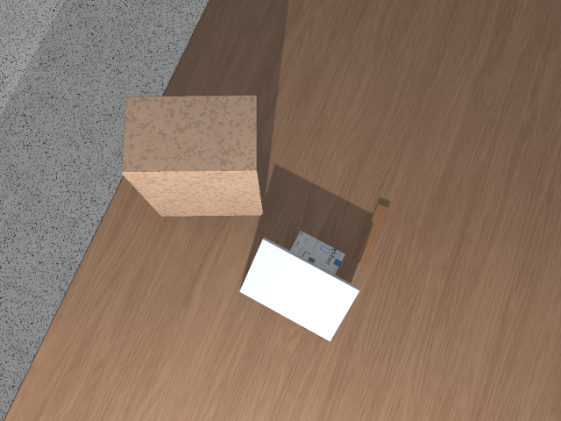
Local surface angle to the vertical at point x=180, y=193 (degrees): 0
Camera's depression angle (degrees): 76
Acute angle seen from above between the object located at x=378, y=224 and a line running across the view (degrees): 68
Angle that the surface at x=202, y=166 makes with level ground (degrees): 0
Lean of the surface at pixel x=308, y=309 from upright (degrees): 49
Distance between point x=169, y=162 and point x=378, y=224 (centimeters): 28.1
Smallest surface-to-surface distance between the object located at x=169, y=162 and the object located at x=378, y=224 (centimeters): 12.6
